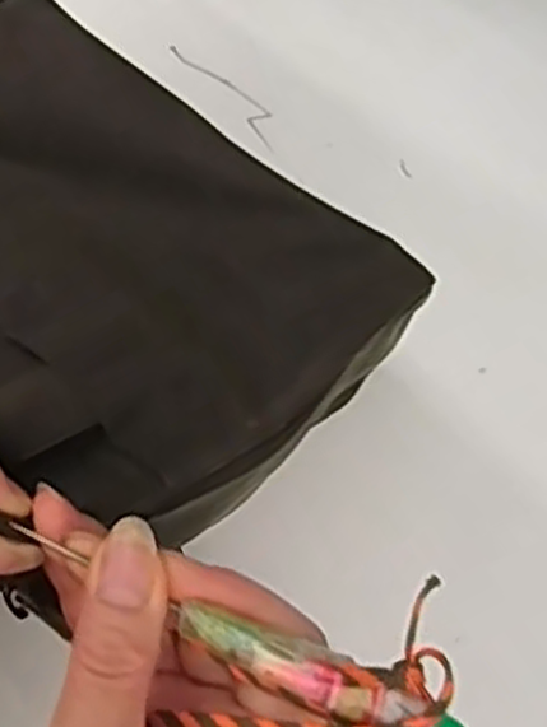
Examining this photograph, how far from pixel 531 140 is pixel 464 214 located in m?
0.070

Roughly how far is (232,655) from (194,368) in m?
0.110

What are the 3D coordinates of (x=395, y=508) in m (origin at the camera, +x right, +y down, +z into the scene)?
(0.057, 0.067, 0.484)

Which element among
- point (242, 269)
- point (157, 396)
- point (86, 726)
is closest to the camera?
point (86, 726)

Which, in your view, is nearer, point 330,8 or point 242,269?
point 242,269

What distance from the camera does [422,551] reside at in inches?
18.84

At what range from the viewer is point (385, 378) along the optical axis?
491 mm

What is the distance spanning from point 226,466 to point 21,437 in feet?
0.223

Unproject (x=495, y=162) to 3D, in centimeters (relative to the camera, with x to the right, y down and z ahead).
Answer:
(12.7, -11.8, 52.6)

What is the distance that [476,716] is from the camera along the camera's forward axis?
18.32 inches

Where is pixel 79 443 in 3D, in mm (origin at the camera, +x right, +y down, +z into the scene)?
(-66, 26, 304)

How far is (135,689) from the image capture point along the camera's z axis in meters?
0.231

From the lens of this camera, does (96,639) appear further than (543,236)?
No

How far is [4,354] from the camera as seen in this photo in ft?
1.092

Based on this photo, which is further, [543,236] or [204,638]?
[543,236]

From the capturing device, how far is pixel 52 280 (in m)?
0.352

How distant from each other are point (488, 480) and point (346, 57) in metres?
0.248

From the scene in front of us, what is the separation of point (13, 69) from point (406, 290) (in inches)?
7.67

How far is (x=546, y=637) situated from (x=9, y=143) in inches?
13.12

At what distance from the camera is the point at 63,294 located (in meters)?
0.348

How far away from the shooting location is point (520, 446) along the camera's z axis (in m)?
0.492

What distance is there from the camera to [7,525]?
247mm

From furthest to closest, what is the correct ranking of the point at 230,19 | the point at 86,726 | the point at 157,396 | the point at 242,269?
the point at 230,19 > the point at 242,269 > the point at 157,396 > the point at 86,726
